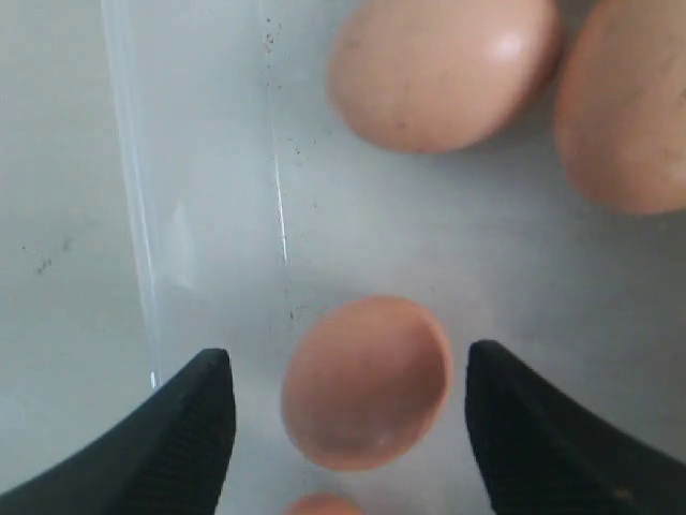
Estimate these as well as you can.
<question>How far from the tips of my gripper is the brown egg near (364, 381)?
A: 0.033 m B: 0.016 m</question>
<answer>B</answer>
